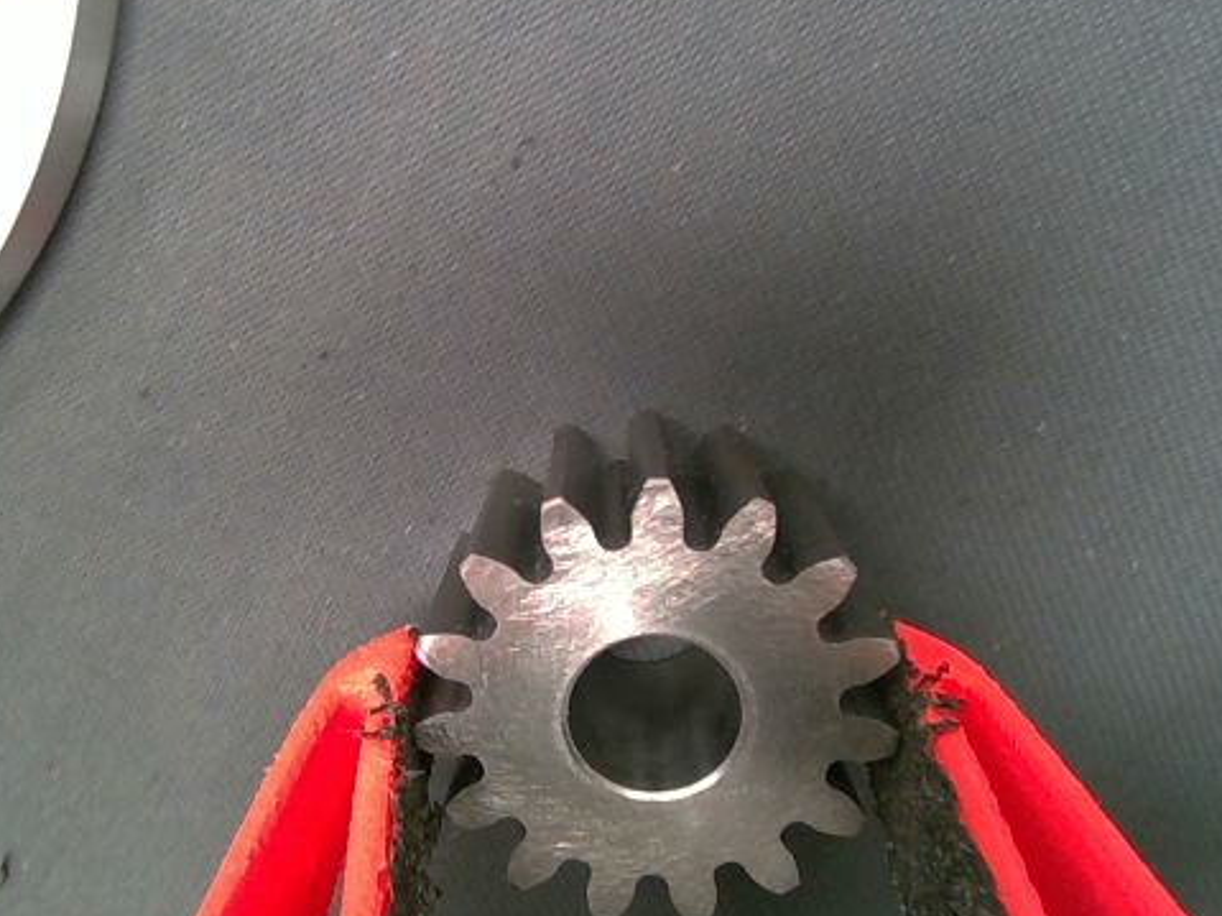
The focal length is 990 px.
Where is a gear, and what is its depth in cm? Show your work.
Location: (656, 720)
Edge pixels: (485, 517), (791, 823)
Span in pixels = √((791 − 485)² + (823 − 517)²) = 433 px
Real span ≈ 3.8 cm
Depth = focal length × real span ÷ span in pixels = 990 × 3.8 ÷ 433 = 8.7 cm
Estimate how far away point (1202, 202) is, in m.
0.098
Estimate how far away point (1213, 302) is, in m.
0.100
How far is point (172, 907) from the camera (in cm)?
12.2
